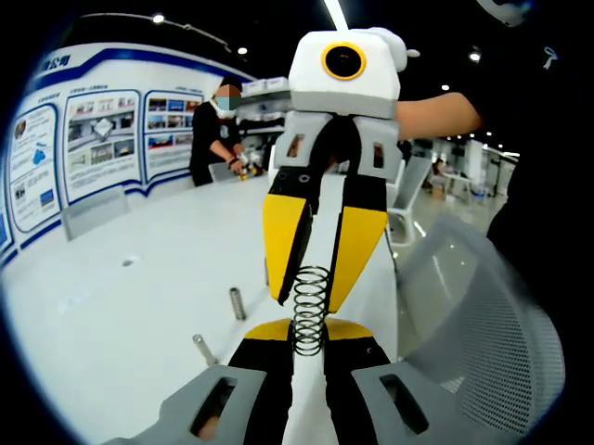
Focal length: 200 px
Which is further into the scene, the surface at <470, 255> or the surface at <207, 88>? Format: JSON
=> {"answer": "surface at <207, 88>"}
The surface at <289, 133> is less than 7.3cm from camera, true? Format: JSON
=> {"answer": false}
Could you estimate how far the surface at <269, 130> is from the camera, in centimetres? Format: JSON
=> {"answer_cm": 226.0}
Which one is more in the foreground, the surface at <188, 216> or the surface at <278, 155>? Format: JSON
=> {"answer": "surface at <278, 155>"}
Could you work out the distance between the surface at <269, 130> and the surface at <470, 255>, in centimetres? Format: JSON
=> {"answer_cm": 250.1}
